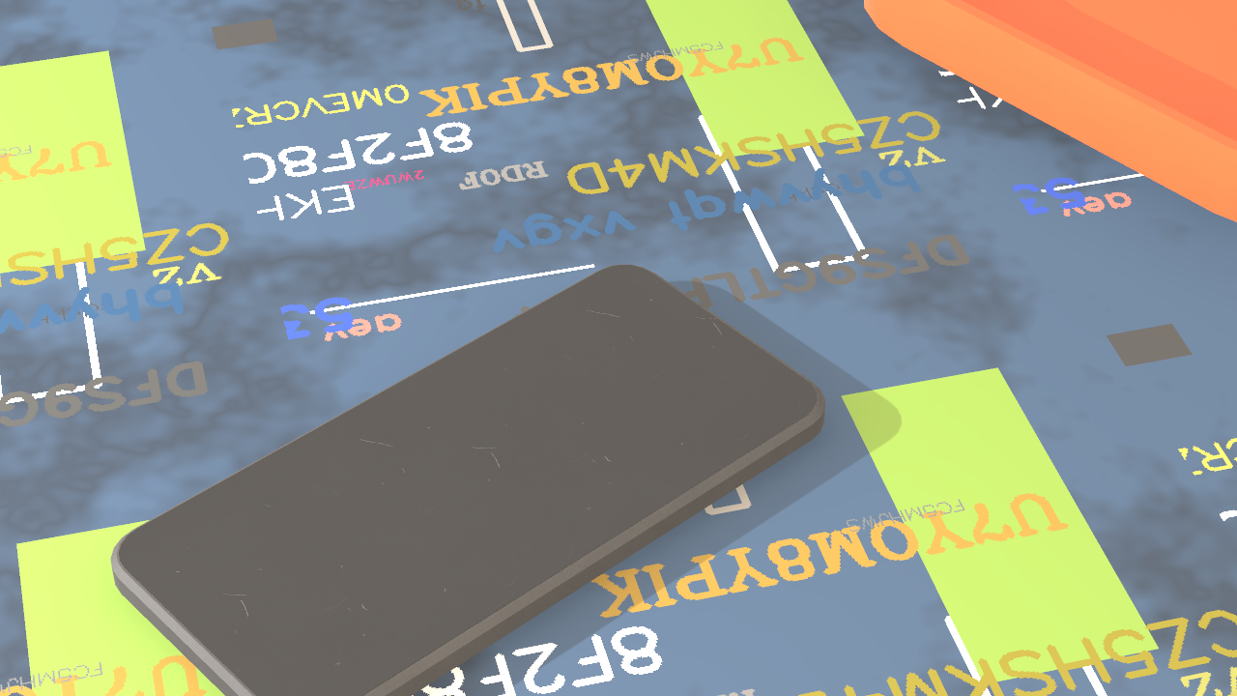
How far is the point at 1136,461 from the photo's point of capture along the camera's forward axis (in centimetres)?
58.8

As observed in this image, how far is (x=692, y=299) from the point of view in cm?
62.3

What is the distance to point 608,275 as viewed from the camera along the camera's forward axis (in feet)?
2.063

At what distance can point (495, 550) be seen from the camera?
1.821ft

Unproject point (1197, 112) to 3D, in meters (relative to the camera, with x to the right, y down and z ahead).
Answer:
(0.160, -0.065, 0.690)

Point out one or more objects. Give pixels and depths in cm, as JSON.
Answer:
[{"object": "phone", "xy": [467, 494], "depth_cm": 56.9}]

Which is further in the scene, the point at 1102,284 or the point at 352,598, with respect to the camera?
the point at 1102,284

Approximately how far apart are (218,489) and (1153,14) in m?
0.320

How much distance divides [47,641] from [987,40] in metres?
0.310

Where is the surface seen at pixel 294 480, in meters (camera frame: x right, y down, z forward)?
(-0.074, 0.030, 0.572)

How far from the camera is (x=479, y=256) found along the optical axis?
25.53 inches

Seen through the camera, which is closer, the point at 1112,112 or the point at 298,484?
the point at 298,484

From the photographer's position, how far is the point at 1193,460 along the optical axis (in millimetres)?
588

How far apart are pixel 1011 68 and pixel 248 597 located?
27.4cm

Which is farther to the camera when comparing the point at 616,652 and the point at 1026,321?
the point at 1026,321

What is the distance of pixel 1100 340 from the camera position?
621 mm

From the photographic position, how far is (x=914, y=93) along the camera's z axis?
0.704 m

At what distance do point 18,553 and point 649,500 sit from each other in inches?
5.66
